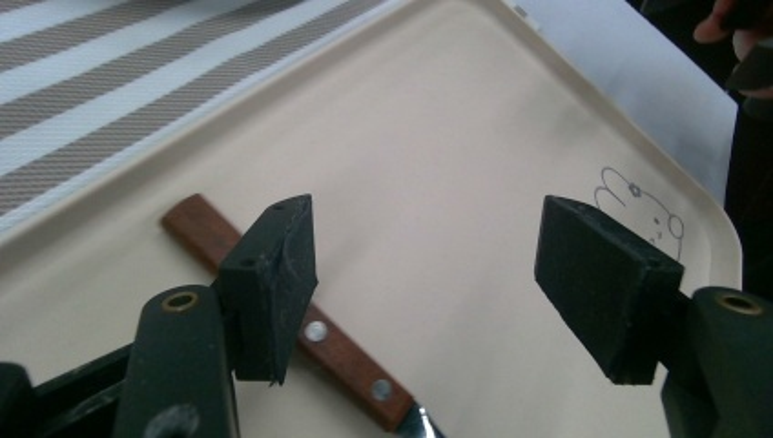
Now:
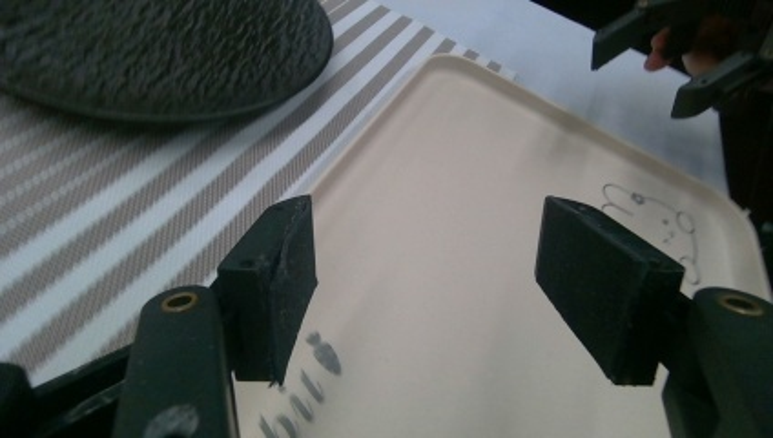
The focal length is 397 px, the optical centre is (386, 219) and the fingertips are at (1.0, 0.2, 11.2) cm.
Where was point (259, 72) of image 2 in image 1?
out of view
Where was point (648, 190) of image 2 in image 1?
[647, 185]
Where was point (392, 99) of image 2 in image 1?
[397, 9]
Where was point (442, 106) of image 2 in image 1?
[452, 37]
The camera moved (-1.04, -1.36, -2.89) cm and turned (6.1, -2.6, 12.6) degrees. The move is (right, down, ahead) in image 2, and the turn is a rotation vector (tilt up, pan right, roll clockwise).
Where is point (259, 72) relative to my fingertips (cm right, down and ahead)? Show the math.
Same point in image 1: out of view, so can't triangulate
Depth ~ 24.3 cm
Right of the camera = (x - centre x) * depth / focal length = (259 - 386) * 24.3 / 397 = -7.8 cm
Down from the camera = (y - centre y) * depth / focal length = (72 - 219) * 24.3 / 397 = -9.0 cm
From the fingertips = (right, down, depth) - fingertips = (-7.8, -9.0, 24.3) - (1.0, 0.2, 11.2) = (-8.8, -9.2, 13.1) cm
If I closed now, would that point be between the fingertips? no
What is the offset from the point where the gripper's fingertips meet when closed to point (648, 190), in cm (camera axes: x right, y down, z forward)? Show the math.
Same point in image 1: (647, 185)
Lens distortion: small
Corrected for the turn = (647, 185) rotated by (-6.1, 2.6, -12.6) degrees = (661, 167)
Parallax in y = 167 - 190 = -23 px
Pixels from centre = 167 - 219 = -52 px
Depth = (focal length * move down - pixels from centre * move ahead) / parallax = (397 * (-1.36) - (-52) * (-2.89)) / (-23) = (-539.92 - 150.28) / (-23) = -690.2 / (-23) = 30.0 cm
Right of the camera ~ 20.0 cm
Down from the camera ~ -2.2 cm
From the fingertips = (right, down, depth) - fingertips = (20.0, -2.2, 30.0) - (1.0, 0.2, 11.2) = (19.0, -2.4, 18.8) cm
If I closed now, would that point be between the fingertips? no
